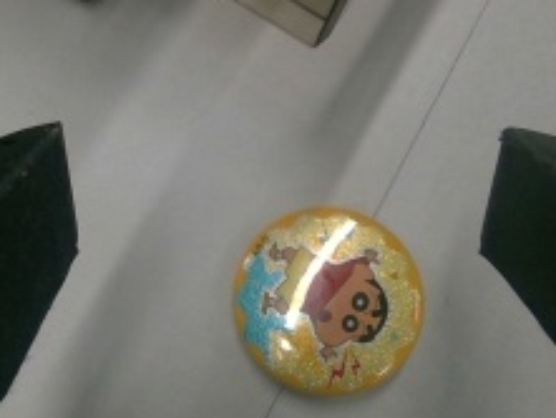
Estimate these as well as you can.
(1) Tell me the distance from the viewpoint to the round yellow badge at [328, 300].
Solution: 12.5 centimetres
(2) Tell me the distance from the viewpoint to the surface at [13, 114].
Solution: 13.8 centimetres
(3) Tell me the distance from the viewpoint to the surface at [197, 265].
Solution: 13.2 centimetres
